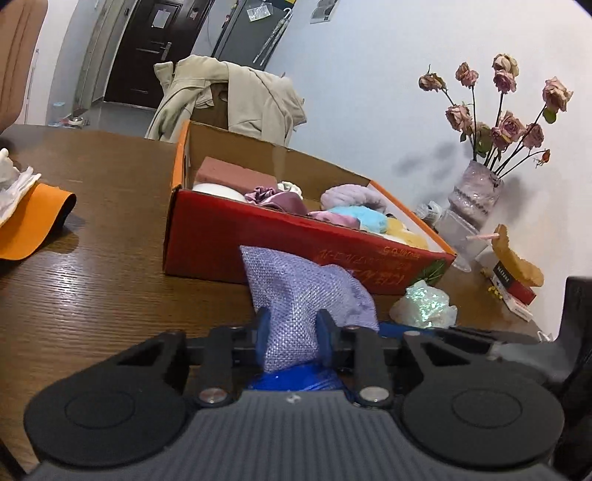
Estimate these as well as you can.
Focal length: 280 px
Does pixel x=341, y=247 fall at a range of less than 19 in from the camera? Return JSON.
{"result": true}
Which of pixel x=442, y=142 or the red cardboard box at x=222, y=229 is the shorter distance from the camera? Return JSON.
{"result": "red cardboard box at x=222, y=229"}
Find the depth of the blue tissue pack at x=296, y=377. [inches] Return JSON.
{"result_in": 5.1}
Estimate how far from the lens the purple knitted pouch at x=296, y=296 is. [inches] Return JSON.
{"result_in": 5.8}
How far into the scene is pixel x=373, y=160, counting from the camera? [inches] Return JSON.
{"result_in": 44.6}
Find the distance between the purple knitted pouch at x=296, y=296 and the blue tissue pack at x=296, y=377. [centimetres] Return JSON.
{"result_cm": 4.4}
